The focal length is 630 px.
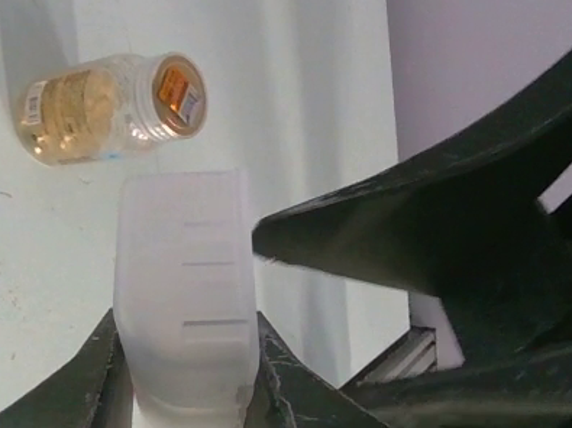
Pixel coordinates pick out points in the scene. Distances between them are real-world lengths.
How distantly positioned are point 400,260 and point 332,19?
18.62 inches

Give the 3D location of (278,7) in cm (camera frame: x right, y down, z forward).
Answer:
(-0.9, -17.7, 54.9)

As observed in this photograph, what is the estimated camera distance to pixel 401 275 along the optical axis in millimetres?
221

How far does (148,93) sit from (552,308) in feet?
0.58

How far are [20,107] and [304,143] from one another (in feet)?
1.04

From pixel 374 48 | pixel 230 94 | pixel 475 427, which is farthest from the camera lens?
pixel 374 48

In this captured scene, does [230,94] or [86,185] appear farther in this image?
[230,94]

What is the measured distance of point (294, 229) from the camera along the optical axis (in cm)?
19.8

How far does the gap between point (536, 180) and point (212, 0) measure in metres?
0.33

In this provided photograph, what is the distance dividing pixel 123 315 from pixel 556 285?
0.14 metres

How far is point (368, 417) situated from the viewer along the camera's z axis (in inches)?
3.35

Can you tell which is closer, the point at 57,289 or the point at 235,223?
the point at 235,223

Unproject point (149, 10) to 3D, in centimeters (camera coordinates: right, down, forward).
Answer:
(-9.0, -13.3, 40.5)

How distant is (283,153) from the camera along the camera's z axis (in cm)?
55.1

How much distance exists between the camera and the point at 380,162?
74.0 cm

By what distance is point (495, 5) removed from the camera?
77.6 cm

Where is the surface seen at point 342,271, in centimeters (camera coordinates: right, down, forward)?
(1.8, 2.0, 21.4)

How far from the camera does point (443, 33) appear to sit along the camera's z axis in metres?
0.81

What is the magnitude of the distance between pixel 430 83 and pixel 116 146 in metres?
0.61

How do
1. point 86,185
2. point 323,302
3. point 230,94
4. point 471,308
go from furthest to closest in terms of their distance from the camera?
point 323,302 > point 230,94 > point 86,185 > point 471,308

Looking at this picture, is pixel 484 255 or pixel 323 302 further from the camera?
pixel 323 302

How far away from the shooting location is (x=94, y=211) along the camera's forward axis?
357 millimetres

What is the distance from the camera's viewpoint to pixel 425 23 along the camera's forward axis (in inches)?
32.24
